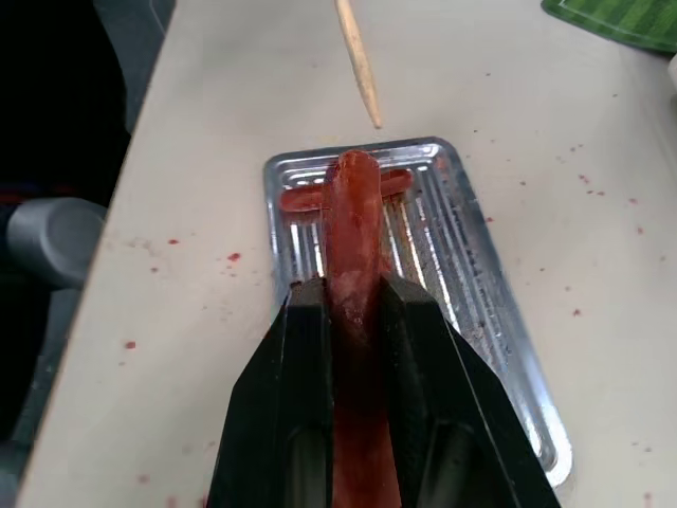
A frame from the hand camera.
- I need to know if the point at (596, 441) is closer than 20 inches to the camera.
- yes
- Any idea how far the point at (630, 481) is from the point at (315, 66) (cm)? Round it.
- approx. 34 centimeters
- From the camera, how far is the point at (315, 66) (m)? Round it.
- approx. 0.34 meters
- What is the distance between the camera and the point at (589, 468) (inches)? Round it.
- approx. 8 inches
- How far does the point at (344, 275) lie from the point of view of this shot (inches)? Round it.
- approx. 3 inches
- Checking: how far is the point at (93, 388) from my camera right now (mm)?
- approx. 228 millimeters
